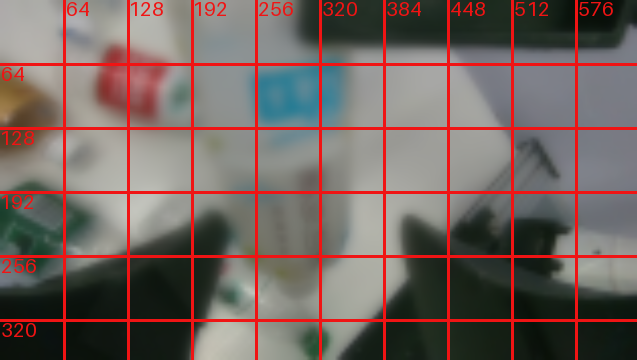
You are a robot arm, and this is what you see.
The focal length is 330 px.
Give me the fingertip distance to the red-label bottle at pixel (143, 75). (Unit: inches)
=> 10.0
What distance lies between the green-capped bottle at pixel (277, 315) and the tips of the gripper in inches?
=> 8.3
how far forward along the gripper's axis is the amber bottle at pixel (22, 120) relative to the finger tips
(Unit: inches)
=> 5.0
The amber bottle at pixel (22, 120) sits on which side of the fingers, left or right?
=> left
